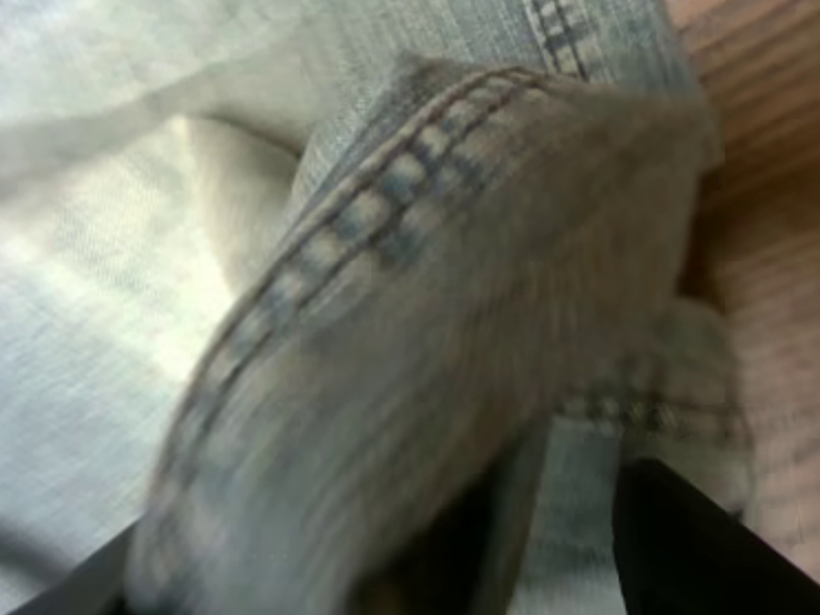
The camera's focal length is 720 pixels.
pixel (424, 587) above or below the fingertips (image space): Below.
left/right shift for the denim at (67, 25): Left: 9 centimeters.
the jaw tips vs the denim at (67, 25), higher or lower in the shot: Lower.
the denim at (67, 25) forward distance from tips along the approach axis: 10 centimeters.
